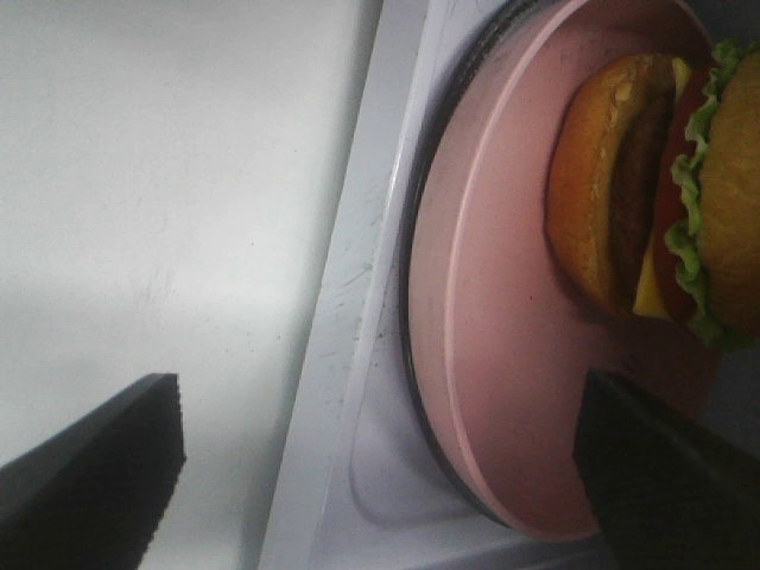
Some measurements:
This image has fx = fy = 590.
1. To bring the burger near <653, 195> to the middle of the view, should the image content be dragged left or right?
left
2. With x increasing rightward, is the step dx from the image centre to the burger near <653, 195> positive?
yes
